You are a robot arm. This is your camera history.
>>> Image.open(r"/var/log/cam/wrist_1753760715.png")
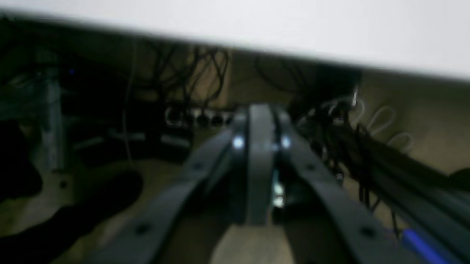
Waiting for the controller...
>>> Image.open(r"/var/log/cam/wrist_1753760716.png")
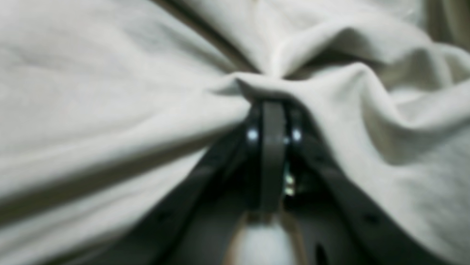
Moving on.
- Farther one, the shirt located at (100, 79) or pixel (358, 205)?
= shirt located at (100, 79)
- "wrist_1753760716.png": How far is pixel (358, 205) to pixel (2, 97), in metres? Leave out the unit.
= 0.130
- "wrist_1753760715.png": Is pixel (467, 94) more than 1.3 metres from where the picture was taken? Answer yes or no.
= no
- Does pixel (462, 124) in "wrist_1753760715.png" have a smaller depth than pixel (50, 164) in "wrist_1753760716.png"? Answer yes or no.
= no
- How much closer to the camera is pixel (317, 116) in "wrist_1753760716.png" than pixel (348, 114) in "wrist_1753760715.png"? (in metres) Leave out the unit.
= 0.691
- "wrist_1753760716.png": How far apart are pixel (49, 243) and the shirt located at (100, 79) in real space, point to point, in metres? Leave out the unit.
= 0.068
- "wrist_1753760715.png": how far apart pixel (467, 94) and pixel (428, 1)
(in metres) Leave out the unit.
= 0.922
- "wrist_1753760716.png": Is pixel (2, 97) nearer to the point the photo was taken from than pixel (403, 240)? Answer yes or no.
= no
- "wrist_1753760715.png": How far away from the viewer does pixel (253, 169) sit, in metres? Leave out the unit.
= 0.095
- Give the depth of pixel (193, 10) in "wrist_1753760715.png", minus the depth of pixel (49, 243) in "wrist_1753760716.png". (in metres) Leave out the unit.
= 0.022
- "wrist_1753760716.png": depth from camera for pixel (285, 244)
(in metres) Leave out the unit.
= 0.107
